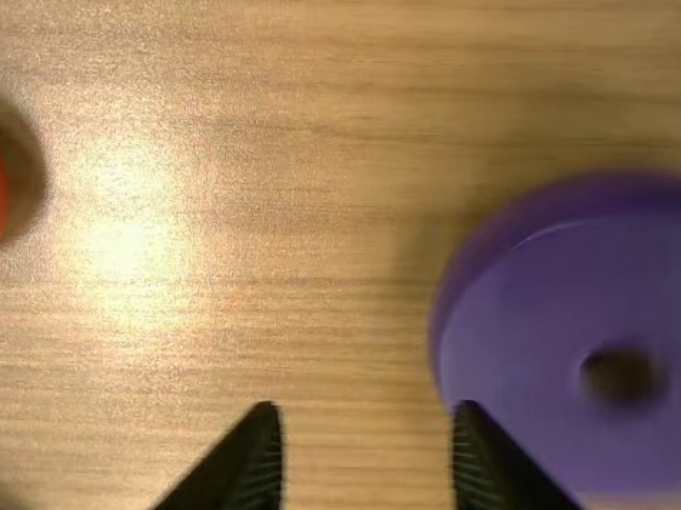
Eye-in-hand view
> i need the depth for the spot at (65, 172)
Somewhere near 131 millimeters.
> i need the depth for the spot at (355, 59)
Somewhere near 115 millimeters.
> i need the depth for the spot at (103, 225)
Somewhere near 135 millimeters.
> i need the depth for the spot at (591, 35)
Somewhere near 109 millimeters.
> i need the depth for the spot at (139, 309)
Somewhere near 142 millimeters.
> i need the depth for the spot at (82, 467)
Somewhere near 163 millimeters.
